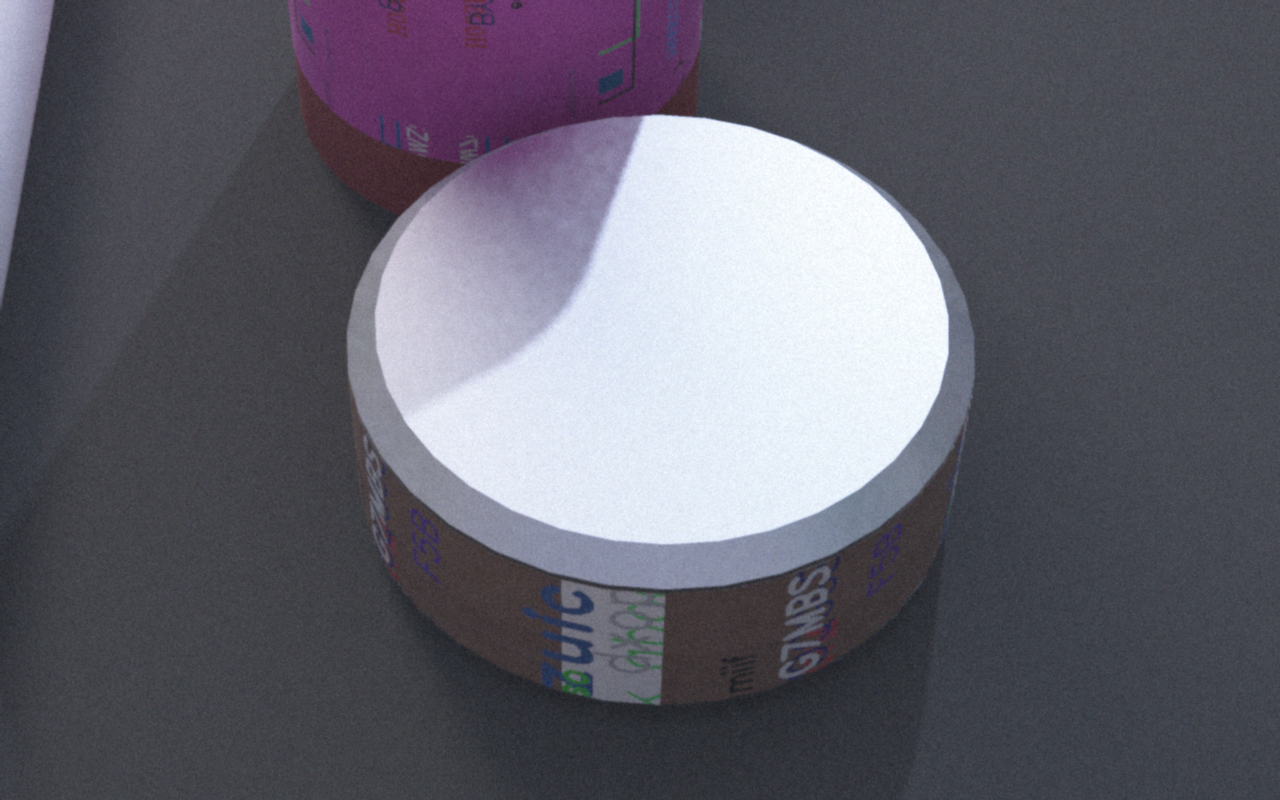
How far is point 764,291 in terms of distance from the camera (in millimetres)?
346

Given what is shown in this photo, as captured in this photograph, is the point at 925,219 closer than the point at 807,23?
Yes

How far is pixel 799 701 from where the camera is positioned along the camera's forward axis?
34.6 centimetres

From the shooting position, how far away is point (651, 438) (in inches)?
12.96

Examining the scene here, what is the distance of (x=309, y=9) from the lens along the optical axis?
0.384 metres

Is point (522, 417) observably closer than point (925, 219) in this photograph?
Yes

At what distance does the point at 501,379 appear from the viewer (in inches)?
13.20

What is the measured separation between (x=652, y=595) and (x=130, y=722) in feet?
0.246

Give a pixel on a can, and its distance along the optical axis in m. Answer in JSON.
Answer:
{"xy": [658, 408], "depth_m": 0.333}

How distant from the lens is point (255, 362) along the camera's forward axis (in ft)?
1.255

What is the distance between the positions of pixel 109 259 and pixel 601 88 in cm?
8.1

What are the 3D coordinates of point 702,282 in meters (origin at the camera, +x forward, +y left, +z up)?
(0.347, -0.008, 0.016)

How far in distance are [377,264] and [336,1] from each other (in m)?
0.048

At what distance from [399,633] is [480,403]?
0.127 feet

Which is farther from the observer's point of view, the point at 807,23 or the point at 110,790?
the point at 807,23

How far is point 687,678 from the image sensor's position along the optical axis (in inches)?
13.17

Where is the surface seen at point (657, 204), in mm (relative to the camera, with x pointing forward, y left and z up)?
(356, -2, 27)

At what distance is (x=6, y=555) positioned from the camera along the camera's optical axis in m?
0.359
